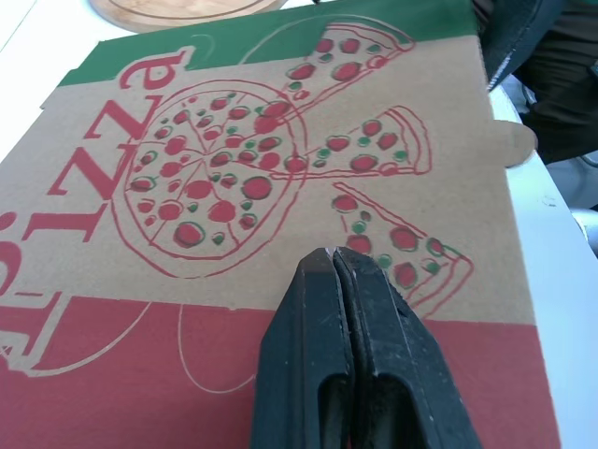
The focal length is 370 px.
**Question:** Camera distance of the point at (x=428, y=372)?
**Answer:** 6.0 centimeters.

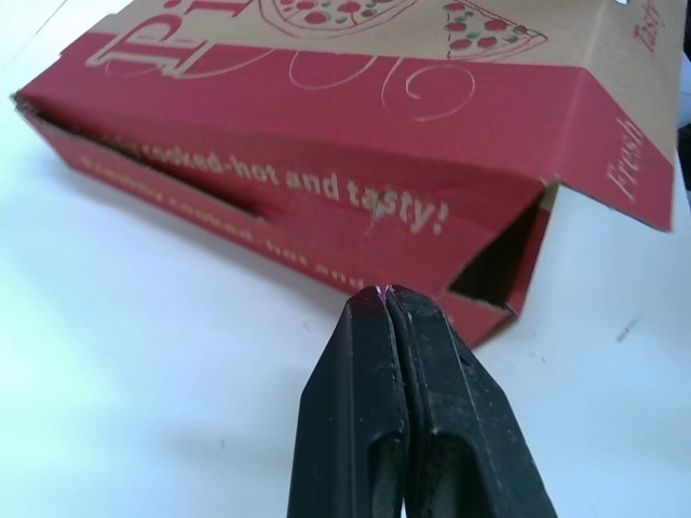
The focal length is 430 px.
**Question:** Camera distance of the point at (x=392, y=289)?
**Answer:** 9.2 centimeters.

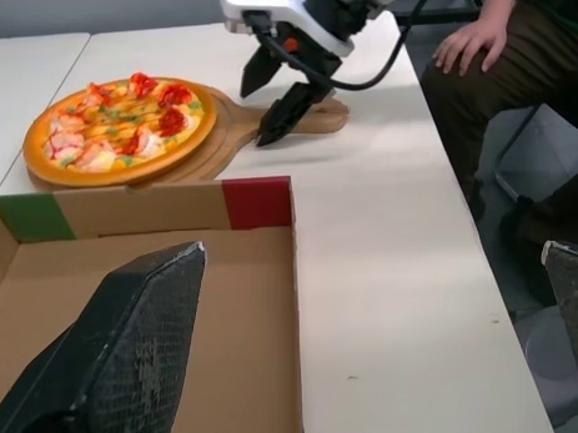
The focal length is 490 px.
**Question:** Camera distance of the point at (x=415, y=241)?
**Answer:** 36.0 centimeters.

